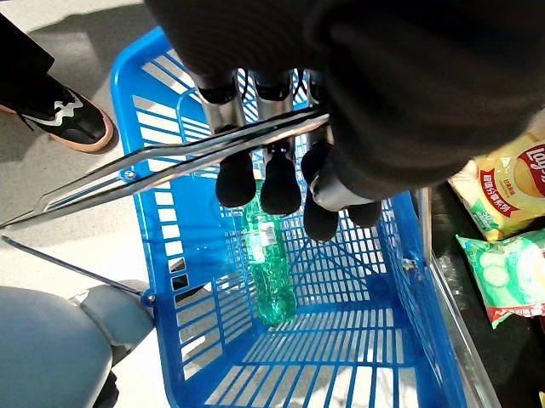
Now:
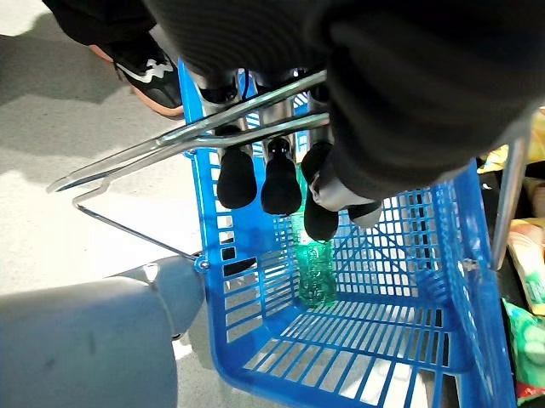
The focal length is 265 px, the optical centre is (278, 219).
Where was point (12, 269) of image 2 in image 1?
out of view
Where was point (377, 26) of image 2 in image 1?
on the gripper
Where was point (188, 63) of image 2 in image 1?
on the gripper
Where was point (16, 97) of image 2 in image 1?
out of view
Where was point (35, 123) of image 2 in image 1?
out of view
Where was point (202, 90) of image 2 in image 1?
on the gripper
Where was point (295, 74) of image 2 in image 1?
on the gripper
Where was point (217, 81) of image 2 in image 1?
on the gripper
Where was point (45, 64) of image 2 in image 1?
out of view
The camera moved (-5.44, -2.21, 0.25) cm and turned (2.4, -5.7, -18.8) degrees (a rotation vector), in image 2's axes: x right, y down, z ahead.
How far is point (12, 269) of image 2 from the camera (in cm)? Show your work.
Same point in image 1: out of view, so can't triangulate
Estimated depth ≈ 58.9 cm
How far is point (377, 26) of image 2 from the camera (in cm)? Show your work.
Same point in image 1: it moves with the camera, so can't triangulate
Estimated depth ≈ 4.6 cm
